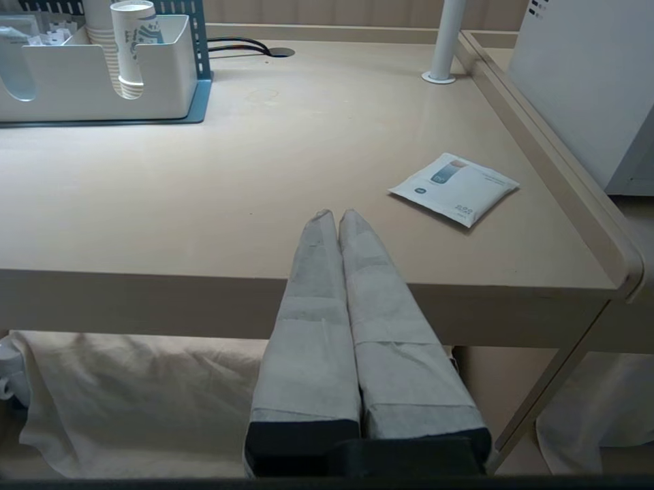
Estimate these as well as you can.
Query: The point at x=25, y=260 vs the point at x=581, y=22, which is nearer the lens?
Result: the point at x=25, y=260
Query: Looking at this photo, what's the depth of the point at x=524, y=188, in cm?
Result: 53 cm
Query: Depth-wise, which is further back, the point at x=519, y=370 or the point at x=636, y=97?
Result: the point at x=519, y=370
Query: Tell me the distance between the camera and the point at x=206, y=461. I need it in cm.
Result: 74 cm
